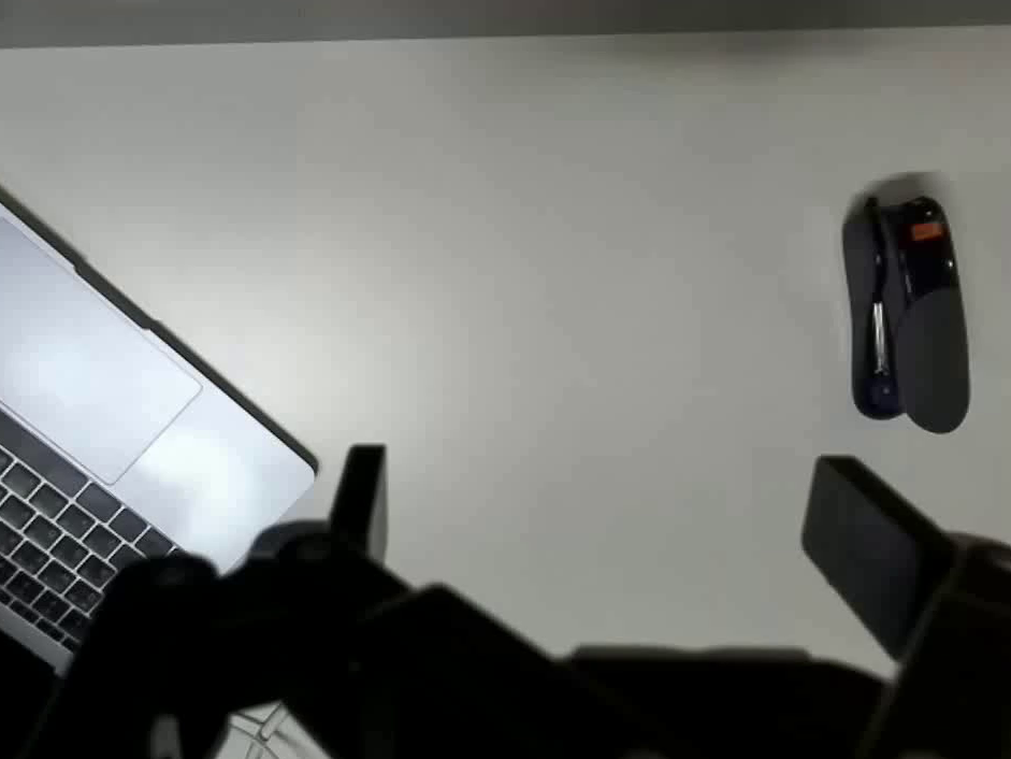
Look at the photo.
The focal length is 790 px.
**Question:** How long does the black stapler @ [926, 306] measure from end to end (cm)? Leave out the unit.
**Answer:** 14

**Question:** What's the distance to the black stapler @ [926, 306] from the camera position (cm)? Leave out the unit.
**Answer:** 41

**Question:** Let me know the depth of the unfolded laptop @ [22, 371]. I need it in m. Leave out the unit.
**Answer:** 0.44

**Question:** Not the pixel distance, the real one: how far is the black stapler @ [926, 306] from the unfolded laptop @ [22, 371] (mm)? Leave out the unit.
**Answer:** 486

